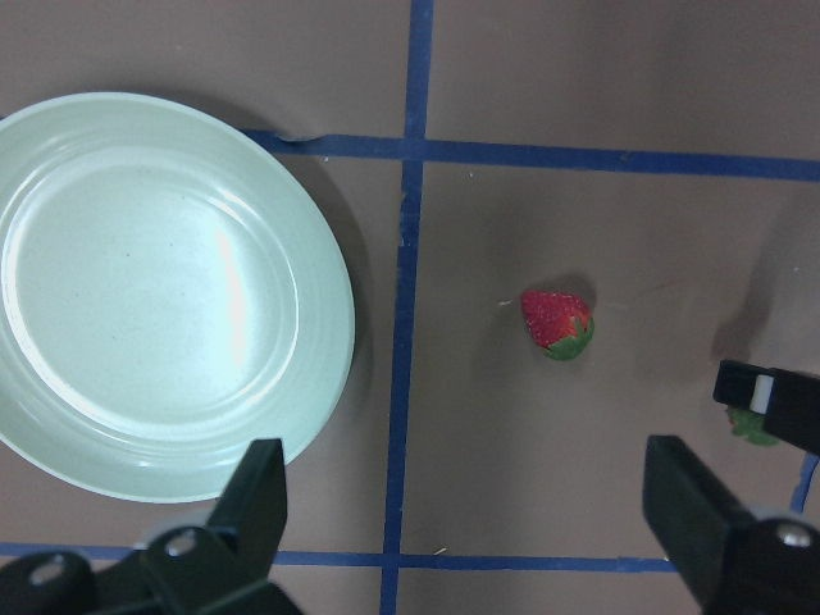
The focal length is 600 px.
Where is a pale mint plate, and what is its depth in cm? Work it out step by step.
Pixel: (177, 319)
Endpoints: (176, 104), (176, 501)
Span in the image = 501 - 104 = 397 px
Real span ≈ 19.2 cm
Distance = focal length × real span / span in the image = 600 × 19.2 / 397 = 29.0 cm
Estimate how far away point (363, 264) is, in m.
0.29
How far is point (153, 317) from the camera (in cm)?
29.3
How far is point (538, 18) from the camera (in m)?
0.26
